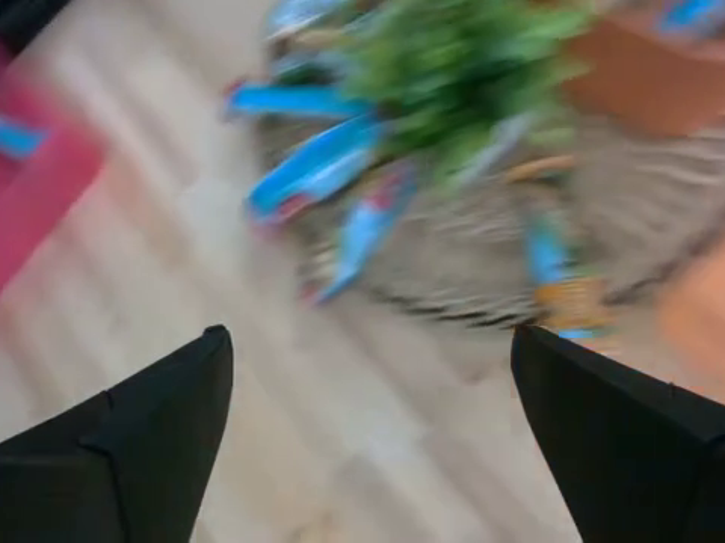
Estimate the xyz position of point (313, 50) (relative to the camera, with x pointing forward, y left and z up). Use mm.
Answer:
(380, 39, 172)

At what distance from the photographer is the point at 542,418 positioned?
9.7 cm

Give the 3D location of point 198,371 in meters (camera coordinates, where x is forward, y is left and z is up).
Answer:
(0.082, 0.028, -0.017)

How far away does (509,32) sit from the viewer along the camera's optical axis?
0.219m

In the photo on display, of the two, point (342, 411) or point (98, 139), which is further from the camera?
point (98, 139)

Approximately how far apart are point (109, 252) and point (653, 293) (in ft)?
1.420

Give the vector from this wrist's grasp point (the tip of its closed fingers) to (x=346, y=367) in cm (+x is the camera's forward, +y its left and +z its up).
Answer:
(25.5, 1.7, -5.3)

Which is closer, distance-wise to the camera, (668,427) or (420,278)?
(668,427)

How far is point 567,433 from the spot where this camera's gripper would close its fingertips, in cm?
3.9

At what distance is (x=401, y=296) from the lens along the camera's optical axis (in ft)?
1.178

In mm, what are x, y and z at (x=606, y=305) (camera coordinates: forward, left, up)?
(328, -159, -22)

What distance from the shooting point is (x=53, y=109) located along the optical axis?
426mm

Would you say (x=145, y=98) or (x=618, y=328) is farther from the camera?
(x=145, y=98)

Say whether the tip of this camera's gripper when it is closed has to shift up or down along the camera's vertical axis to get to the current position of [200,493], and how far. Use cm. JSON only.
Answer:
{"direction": "down", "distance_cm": 2.2}

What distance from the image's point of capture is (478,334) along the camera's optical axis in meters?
0.347

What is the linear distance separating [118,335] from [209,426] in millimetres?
377

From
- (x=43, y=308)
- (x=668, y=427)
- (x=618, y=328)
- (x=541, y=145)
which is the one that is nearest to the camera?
(x=668, y=427)

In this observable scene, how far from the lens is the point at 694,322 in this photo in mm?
318

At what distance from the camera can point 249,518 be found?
35.9 centimetres

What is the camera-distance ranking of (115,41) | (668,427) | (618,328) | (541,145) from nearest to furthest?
(668,427) < (618,328) < (541,145) < (115,41)

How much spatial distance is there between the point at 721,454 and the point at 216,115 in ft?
1.461

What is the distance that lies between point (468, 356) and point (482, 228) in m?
0.092

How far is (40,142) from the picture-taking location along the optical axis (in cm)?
45.6

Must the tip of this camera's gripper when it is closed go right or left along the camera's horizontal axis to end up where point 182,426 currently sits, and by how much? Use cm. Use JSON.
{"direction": "left", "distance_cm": 3.4}

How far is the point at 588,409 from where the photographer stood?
83 mm

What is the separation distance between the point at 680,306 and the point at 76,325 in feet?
1.550

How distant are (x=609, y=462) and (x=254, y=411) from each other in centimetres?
32.9
